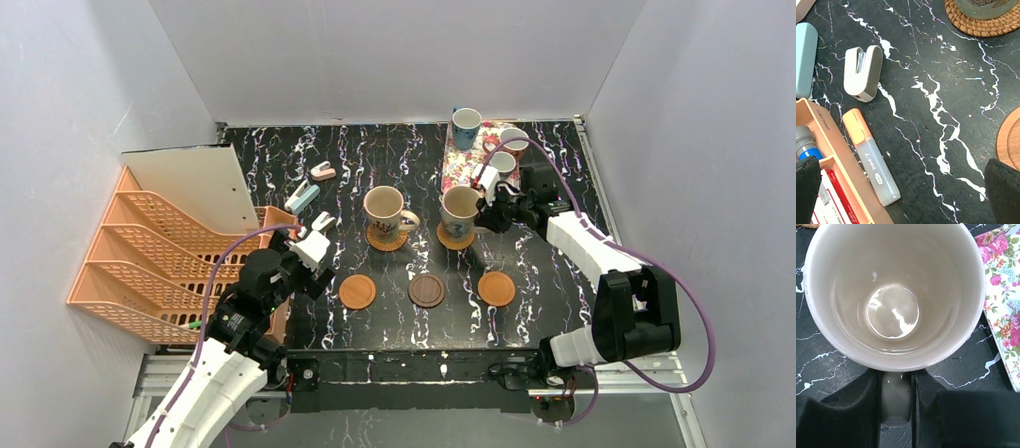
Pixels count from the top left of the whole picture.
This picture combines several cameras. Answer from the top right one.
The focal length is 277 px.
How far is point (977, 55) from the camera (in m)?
0.30
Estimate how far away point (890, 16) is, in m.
0.35
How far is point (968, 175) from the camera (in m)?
0.28
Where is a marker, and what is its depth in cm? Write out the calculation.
Location: (871, 158)
Edge pixels: (848, 111), (892, 203)
Size in pixels = sqrt((892 - 848)**2 + (203 - 111)**2) = 102 px
True size ~ 11.5 cm
Distance = focal length * true size / size in pixels = 277 * 11.5 / 102 = 31.2 cm
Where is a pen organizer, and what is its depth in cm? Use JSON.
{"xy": [832, 190], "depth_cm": 27.7}
